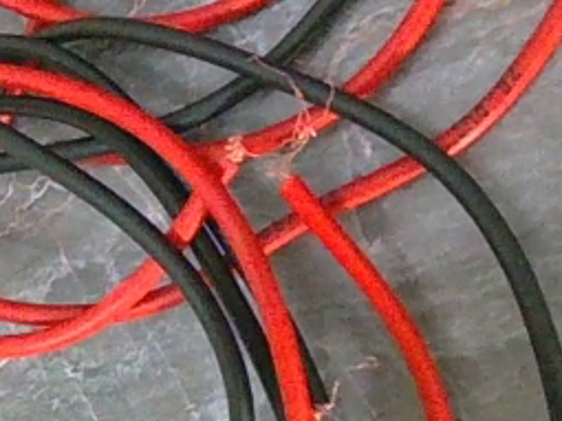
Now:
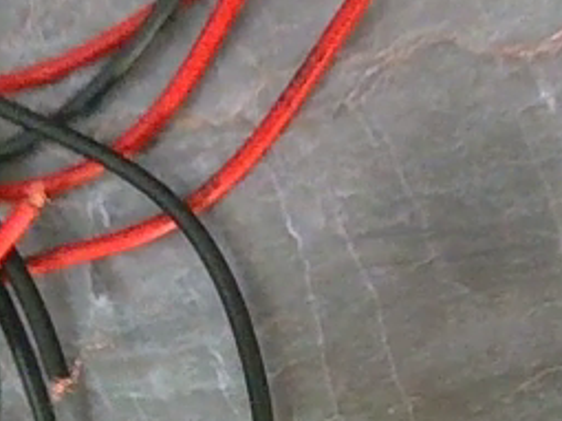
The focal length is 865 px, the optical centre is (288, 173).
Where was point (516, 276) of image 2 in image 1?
out of view
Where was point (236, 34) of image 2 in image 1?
out of view
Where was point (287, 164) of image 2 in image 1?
out of view
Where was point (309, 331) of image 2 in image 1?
out of view
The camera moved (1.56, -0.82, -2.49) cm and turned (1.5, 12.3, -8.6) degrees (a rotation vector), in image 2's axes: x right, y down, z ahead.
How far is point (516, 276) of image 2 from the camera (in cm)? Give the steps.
In image 1: out of view, so can't triangulate
Depth by eye ≈ 12.9 cm
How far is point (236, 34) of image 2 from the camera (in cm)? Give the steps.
In image 1: out of view, so can't triangulate
Depth by eye ≈ 13.8 cm
